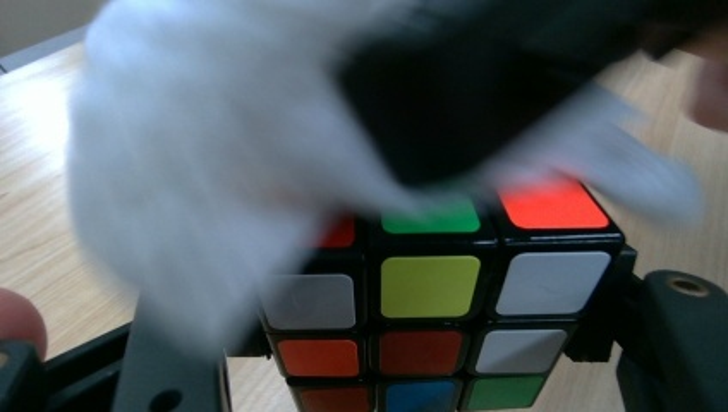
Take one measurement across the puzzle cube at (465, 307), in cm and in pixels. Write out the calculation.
True size ≈ 6.1 cm
Opposite edges: (270, 341), (599, 285)
Apparent size = sqrt((599 - 270)^2 + (341 - 285)^2) = 334 px
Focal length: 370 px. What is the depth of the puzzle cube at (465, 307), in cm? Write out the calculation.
Depth = focal length * true size / apparent size = 370 * 6.1 / 334 = 6.8 cm
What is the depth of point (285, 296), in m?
0.06
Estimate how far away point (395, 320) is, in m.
0.07
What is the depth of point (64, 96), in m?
0.32
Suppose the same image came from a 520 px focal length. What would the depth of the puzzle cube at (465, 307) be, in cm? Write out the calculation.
Depth = focal length * true size / apparent size = 520 * 6.1 / 334 = 9.5 cm
